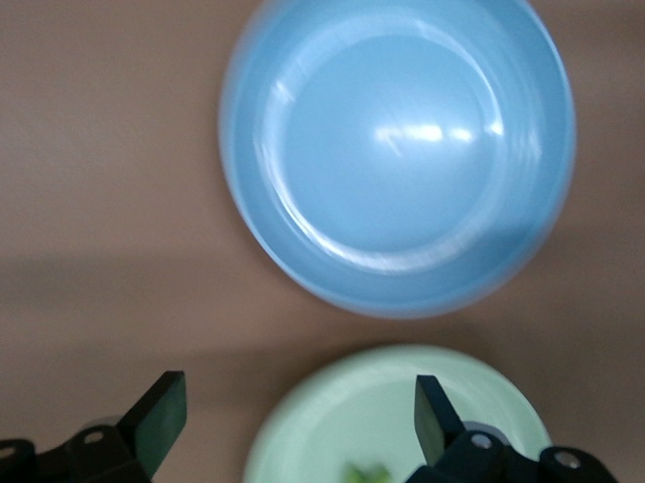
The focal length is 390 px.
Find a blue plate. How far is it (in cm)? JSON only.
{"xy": [397, 133], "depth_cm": 23.1}
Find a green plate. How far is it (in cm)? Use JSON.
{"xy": [350, 415], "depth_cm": 25.3}
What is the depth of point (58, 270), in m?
0.231
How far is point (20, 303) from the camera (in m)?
0.232
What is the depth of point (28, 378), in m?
0.239
